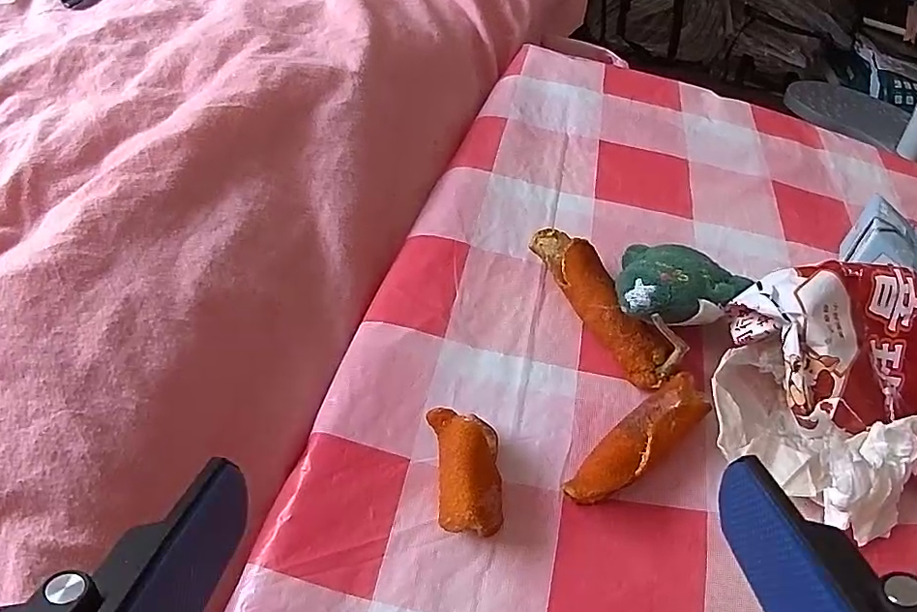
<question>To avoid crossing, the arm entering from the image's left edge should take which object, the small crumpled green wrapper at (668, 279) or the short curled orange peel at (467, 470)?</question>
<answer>the short curled orange peel</answer>
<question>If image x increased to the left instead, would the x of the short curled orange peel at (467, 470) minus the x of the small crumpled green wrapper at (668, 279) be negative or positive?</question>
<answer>positive</answer>
